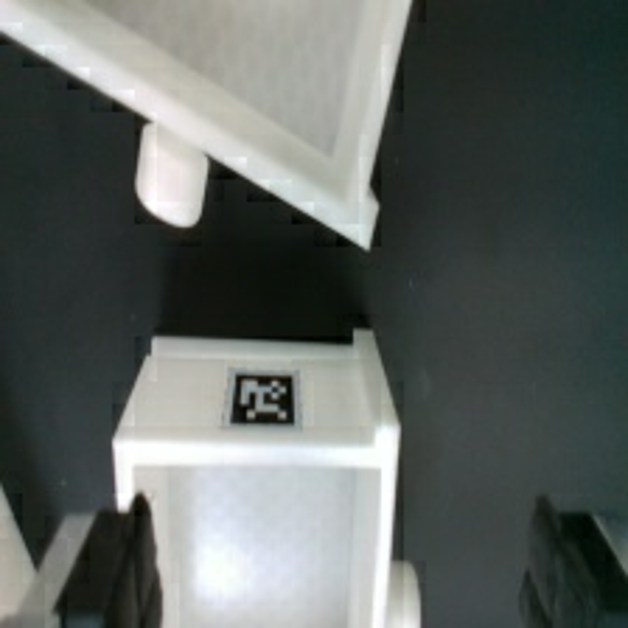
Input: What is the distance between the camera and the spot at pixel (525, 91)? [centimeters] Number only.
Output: 16.0
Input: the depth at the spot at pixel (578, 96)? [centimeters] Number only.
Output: 16.2
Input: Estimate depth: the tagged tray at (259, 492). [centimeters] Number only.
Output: 18.2
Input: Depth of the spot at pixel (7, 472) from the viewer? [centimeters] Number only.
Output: 17.4
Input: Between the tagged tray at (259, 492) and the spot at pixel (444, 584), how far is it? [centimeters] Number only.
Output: 8.8
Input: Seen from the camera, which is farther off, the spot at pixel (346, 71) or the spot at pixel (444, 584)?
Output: spot at pixel (444, 584)
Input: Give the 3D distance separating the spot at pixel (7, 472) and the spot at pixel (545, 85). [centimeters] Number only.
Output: 22.0
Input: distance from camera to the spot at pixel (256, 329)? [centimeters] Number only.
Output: 17.0
